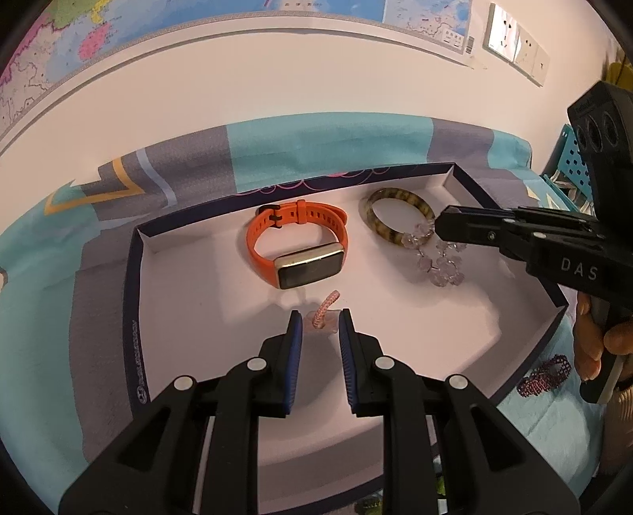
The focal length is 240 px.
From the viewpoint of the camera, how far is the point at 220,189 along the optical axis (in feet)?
0.75

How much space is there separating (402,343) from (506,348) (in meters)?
0.09

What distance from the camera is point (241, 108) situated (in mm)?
195

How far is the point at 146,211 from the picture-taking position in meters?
0.20

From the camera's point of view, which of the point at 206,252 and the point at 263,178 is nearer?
the point at 206,252

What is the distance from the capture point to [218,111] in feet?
0.62

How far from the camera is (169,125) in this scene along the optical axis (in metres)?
0.18

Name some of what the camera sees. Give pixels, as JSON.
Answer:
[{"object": "clear bead bracelet", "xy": [439, 260]}]

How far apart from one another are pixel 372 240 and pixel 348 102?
0.16m

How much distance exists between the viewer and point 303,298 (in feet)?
0.48

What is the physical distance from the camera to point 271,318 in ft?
0.45

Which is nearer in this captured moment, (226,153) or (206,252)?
(206,252)

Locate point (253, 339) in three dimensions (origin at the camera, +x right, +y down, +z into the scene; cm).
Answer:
(-3.7, 4.8, 12.9)

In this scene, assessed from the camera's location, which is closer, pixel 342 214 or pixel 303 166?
pixel 342 214

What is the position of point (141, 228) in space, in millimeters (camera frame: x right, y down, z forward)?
(-125, -19, 138)

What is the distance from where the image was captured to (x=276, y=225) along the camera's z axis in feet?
0.58

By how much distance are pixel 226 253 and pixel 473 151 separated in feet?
1.30

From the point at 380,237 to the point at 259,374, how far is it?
140 millimetres
